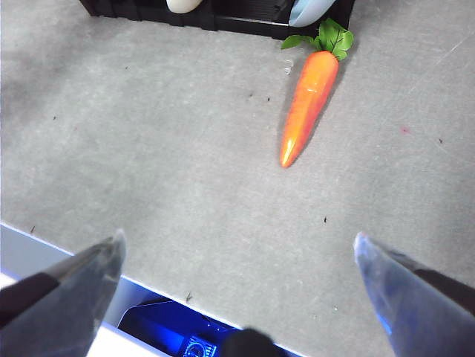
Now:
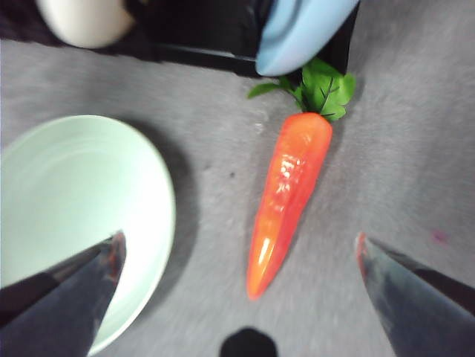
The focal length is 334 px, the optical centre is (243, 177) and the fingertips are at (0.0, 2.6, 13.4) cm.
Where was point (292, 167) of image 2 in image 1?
[311, 86]
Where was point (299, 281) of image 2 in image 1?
[313, 159]
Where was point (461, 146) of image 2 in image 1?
[420, 79]
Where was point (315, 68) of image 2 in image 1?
[328, 24]
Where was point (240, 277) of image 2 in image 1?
[274, 158]
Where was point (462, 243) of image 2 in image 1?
[419, 133]
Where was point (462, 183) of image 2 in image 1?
[420, 99]
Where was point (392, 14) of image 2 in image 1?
[377, 2]
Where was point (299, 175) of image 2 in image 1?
[316, 89]
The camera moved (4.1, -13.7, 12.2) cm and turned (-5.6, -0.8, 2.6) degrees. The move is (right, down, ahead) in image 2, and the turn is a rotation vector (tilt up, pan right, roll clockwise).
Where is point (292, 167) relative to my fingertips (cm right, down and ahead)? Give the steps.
Match in image 1: (311, 86)
Lens distortion: small
With the camera's turn undone = (311, 86) rotated by (5.6, 0.8, -2.6) degrees = (313, 46)
Disparity in y = 46 - 167 = -121 px
Pixels from centre = 46 - 177 = -131 px
Depth = (focal length * move down - pixels from centre * move ahead) / disparity = (334 * (-13.7) - (-131) * 12.2) / (-121) = (-4575.8 - (-1598.2)) / (-121) = -2977.6 / (-121) = 24.6 cm
Right of the camera = (x - centre x) * depth / focal length = (292 - 243) * 24.6 / 334 = 3.6 cm
Down from the camera = (y - centre y) * depth / focal length = (167 - 177) * 24.6 / 334 = -0.7 cm
From the fingertips = (right, down, depth) - fingertips = (3.6, -0.7, 24.6) - (0.0, 2.6, 13.4) = (3.6, -3.3, 11.2) cm
Would closing now pinch that exact spot? no
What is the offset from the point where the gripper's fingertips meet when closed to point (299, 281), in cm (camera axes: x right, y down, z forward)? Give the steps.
Match in image 1: (313, 159)
Lens distortion: small
With the camera's turn undone = (313, 159) rotated by (5.6, 0.8, -2.6) degrees = (317, 123)
Disparity in y = 123 - 281 = -158 px
Pixels from centre = 123 - 177 = -54 px
Depth = (focal length * move down - pixels from centre * move ahead) / disparity = (334 * (-13.7) - (-54) * 12.2) / (-158) = (-4575.8 - (-658.8)) / (-158) = -3917 / (-158) = 24.8 cm
Right of the camera = (x - centre x) * depth / focal length = (299 - 243) * 24.8 / 334 = 4.2 cm
Down from the camera = (y - centre y) * depth / focal length = (281 - 177) * 24.8 / 334 = 7.7 cm
From the fingertips = (right, down, depth) - fingertips = (4.2, 7.7, 24.8) - (0.0, 2.6, 13.4) = (4.2, 5.1, 11.4) cm
Would closing now pinch that exact spot? no
